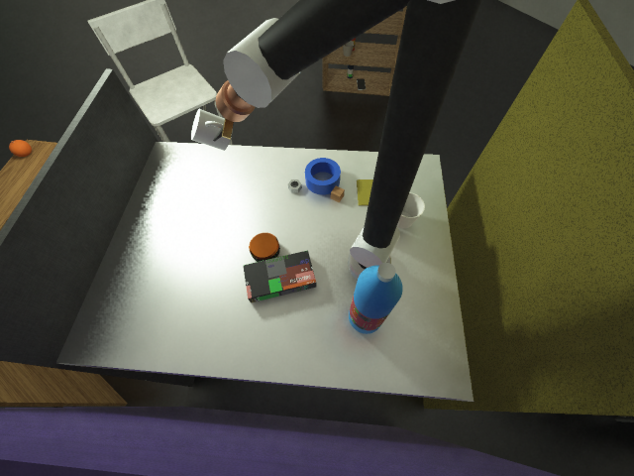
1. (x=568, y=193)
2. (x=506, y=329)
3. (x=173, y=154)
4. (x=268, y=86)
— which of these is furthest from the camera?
(x=173, y=154)

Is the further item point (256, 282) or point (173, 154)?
point (173, 154)

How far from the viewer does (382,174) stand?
1.640 feet

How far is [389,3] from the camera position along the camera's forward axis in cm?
30.7

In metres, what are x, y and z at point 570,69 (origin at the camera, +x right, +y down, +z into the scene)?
(0.542, -0.360, 0.662)

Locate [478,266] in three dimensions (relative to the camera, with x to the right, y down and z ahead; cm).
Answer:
(53.4, 9.3, 101.9)

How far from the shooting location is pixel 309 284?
80.8 centimetres

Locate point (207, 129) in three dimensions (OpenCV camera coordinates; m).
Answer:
(-0.254, -0.252, 0.717)

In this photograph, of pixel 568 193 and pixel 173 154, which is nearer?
pixel 568 193

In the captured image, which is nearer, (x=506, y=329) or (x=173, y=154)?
(x=506, y=329)

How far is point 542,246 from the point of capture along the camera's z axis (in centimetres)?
71.4

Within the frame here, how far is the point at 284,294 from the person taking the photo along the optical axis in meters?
0.827

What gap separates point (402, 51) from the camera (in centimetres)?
33.9

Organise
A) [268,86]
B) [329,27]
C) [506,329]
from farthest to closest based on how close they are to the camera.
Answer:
[506,329] > [268,86] > [329,27]

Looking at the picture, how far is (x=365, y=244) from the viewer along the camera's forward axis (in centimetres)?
70.7

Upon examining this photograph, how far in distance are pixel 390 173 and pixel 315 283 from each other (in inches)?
16.22

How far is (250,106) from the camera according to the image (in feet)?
1.940

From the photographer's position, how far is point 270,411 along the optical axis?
4.909ft

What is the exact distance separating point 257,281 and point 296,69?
530mm

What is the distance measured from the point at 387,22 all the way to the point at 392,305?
2.367 meters

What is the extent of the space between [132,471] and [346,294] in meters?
0.619

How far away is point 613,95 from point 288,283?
2.473 feet

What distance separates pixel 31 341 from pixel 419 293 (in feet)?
3.057
